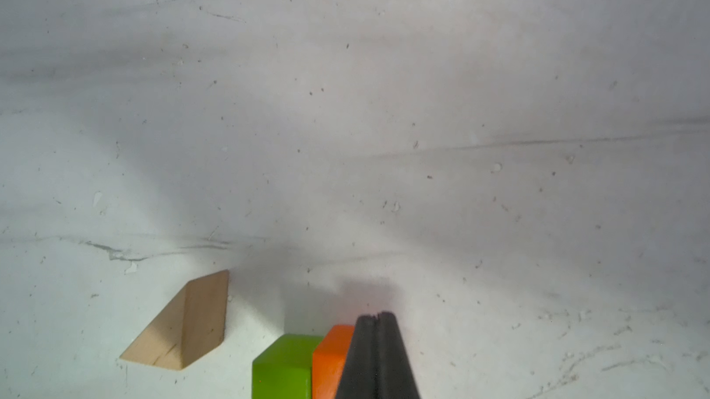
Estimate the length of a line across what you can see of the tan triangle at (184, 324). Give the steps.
Real size ~ 3.4 cm
Edge pixels: (165, 306), (211, 349)
Apparent size = sqrt((211 - 165)**2 + (349 - 306)**2) = 63 px
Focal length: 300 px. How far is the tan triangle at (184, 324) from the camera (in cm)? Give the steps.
Distance = focal length * real size / apparent size = 300 * 3.4 / 63 = 16.2 cm
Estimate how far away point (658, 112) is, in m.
0.13
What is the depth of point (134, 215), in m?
0.20
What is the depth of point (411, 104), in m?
0.16
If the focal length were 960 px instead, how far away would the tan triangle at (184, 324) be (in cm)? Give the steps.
Distance = focal length * real size / apparent size = 960 * 3.4 / 63 = 51.8 cm
